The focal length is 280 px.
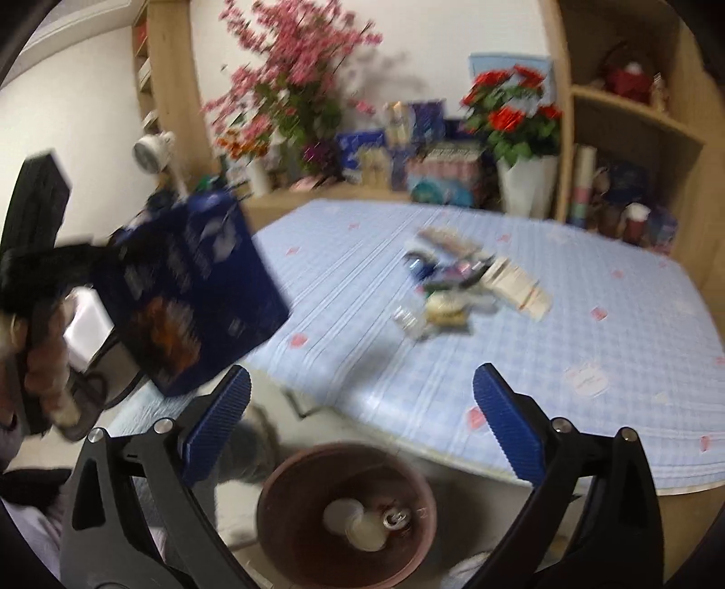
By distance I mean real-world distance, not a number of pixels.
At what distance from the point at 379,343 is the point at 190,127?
2.158m

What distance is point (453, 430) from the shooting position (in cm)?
24.4

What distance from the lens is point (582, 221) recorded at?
54.6 cm

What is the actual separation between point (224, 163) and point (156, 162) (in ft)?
1.763

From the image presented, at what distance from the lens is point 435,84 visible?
0.808 meters

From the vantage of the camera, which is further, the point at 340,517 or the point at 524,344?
the point at 340,517

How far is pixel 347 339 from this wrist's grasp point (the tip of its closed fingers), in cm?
24.1

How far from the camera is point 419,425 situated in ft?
0.850

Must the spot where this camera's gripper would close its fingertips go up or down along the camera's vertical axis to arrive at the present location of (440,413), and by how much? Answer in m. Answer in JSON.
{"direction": "down", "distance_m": 0.090}

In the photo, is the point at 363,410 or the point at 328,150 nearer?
the point at 363,410

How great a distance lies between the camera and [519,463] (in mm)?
65

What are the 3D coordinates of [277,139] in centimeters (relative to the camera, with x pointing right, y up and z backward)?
(-42.9, 75.6, -121.0)

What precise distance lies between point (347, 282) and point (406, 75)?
3.020 feet

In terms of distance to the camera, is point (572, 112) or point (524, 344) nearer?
point (524, 344)

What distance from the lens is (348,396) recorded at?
0.302m

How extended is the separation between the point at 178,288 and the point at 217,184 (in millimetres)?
1764

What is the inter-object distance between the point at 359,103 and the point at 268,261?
30.19 inches

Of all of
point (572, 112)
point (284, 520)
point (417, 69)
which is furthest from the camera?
point (417, 69)

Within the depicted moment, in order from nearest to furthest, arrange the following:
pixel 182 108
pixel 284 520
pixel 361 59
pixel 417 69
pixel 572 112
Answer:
1. pixel 284 520
2. pixel 572 112
3. pixel 417 69
4. pixel 361 59
5. pixel 182 108

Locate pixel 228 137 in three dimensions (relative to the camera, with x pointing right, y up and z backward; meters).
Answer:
(-0.677, 0.765, -1.130)

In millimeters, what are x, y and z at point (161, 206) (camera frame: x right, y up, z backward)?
(-1390, 579, -1500)

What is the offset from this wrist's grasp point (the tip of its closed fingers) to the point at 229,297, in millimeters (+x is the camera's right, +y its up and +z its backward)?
(-111, 31, -83)

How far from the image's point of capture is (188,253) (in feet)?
0.612

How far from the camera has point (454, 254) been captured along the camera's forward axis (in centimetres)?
46.9

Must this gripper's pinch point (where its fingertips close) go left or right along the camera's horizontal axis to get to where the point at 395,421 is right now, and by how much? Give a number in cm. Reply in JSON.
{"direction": "right", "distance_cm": 3.3}

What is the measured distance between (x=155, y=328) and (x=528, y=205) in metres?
0.772

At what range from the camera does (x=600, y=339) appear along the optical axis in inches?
10.97
